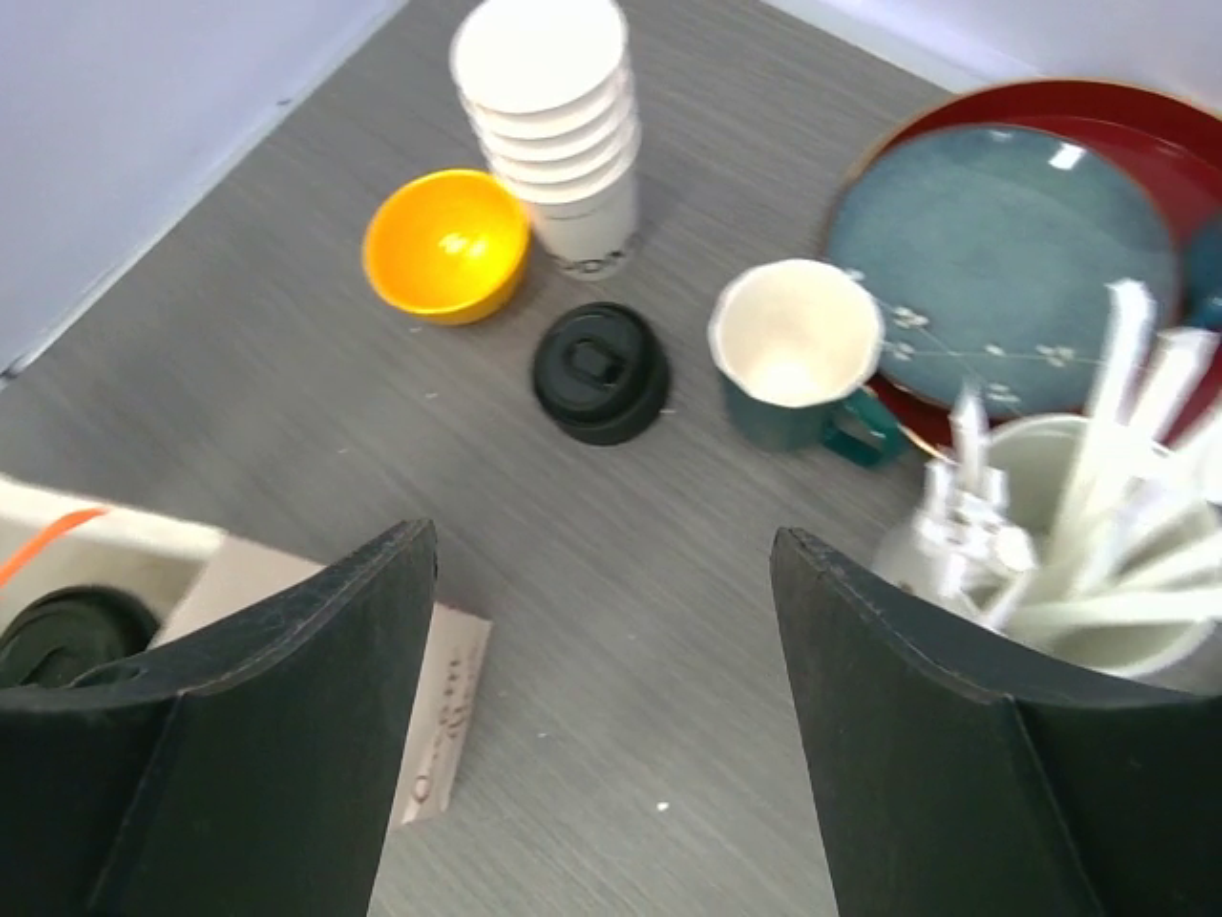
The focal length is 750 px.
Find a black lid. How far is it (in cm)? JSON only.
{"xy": [600, 371], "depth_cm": 46.6}
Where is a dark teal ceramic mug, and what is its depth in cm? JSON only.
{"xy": [795, 329], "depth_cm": 43.0}
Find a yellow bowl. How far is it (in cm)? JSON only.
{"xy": [447, 239], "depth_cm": 53.5}
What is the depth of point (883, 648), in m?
0.091
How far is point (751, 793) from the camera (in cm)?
41.7
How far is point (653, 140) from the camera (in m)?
0.569
